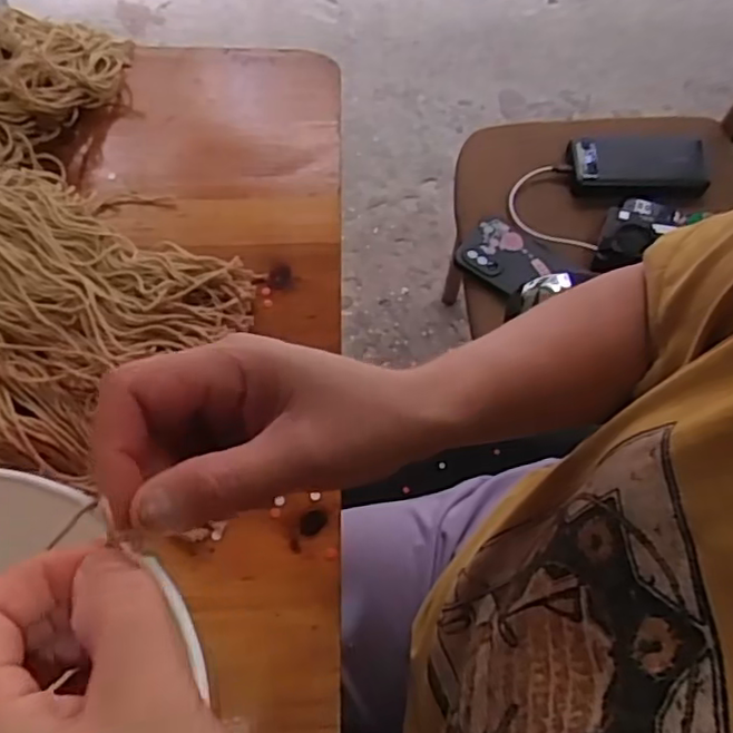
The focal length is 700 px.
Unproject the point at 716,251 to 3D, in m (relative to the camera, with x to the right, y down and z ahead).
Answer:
(0.165, -0.054, 0.329)

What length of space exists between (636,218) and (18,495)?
0.71 metres

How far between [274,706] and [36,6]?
60.80 inches

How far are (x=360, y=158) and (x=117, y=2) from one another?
0.63 m

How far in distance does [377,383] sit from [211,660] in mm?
172

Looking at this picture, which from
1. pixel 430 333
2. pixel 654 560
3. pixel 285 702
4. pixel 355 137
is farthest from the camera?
pixel 355 137

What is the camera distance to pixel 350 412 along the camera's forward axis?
243 mm

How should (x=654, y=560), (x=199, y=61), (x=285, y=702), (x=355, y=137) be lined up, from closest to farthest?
(x=654, y=560) → (x=285, y=702) → (x=199, y=61) → (x=355, y=137)

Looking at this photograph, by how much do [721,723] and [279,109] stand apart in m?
0.42

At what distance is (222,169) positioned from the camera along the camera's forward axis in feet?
1.48

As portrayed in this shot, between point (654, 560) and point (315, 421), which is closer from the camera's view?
point (315, 421)

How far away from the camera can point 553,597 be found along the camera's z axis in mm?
309

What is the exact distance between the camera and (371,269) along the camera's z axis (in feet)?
4.03

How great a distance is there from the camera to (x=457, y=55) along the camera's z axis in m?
1.45

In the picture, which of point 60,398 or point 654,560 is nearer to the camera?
point 654,560

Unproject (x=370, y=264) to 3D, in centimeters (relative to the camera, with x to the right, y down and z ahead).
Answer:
(0.7, -17.9, 123.0)

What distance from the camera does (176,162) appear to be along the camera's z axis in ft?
1.49

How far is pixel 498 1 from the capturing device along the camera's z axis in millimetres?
1493

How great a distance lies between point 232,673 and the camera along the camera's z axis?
1.096 ft

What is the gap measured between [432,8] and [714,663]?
1489 mm

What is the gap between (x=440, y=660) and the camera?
417mm

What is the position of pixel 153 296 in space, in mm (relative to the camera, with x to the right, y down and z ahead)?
(-115, -37, 377)

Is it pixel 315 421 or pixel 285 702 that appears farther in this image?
pixel 285 702
